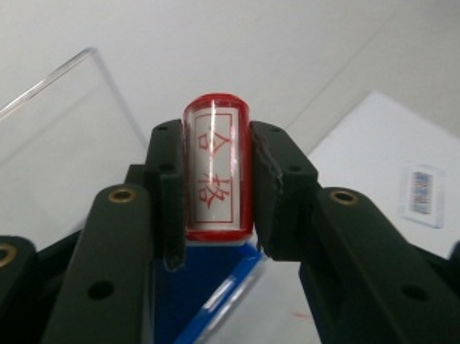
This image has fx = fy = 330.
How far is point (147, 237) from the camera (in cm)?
6.6
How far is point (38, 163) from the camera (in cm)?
22.9
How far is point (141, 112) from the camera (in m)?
0.25
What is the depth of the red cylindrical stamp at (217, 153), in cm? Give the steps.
Actual size ≈ 4.8 cm
Edge pixels: (215, 93), (220, 241)
Apparent size = √((220 − 215)² + (241 − 93)²) = 148 px
Distance = focal length × actual size / apparent size = 330 × 4.8 / 148 = 10.7 cm
